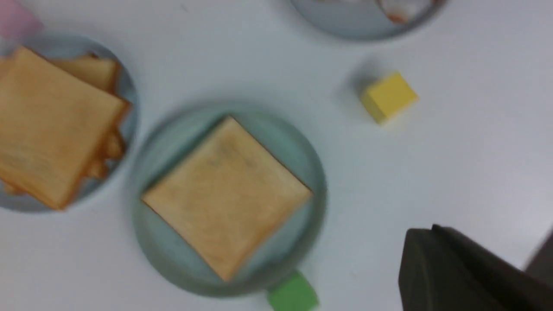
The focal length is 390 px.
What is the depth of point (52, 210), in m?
0.376
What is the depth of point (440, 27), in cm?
39.8
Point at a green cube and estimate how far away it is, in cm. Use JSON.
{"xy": [293, 296], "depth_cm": 33.8}
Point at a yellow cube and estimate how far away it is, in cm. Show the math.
Pixel: (388, 96)
Endpoints: (367, 111), (407, 83)
Span in pixels = sqrt((407 - 367)^2 + (111 - 83)^2) = 49 px
Physical span: about 4.4 cm
Distance = focal length * physical span / span in pixels = 390 * 4.4 / 49 = 35.0 cm
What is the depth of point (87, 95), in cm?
34.4
